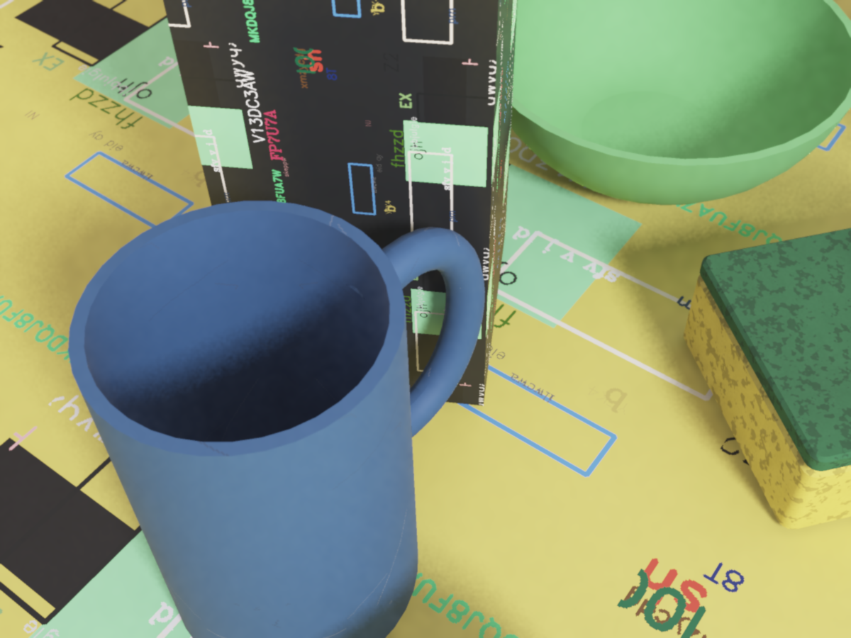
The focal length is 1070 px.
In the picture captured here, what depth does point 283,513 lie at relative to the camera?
0.671ft

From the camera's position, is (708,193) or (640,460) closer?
(640,460)

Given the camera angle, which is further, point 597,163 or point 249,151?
point 597,163

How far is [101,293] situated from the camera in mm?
215

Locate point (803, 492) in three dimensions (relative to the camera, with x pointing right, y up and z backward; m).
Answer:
(0.097, -0.044, -0.273)

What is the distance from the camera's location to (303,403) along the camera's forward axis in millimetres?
281

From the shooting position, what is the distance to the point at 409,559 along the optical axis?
0.864 ft

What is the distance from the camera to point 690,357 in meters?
0.33

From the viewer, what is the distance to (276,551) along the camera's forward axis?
21.5cm

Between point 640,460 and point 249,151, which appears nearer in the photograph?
point 249,151

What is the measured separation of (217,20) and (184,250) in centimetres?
4.9

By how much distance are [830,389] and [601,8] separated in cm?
19.5

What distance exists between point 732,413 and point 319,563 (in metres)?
0.14

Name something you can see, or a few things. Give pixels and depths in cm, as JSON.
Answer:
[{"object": "bowl", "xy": [678, 91], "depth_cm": 40.5}]

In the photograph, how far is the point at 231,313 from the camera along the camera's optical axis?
25.1 centimetres

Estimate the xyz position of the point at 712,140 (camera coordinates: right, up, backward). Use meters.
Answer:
(0.104, 0.065, -0.387)

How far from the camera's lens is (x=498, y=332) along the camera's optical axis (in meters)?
0.34

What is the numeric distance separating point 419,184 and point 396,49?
0.124 feet
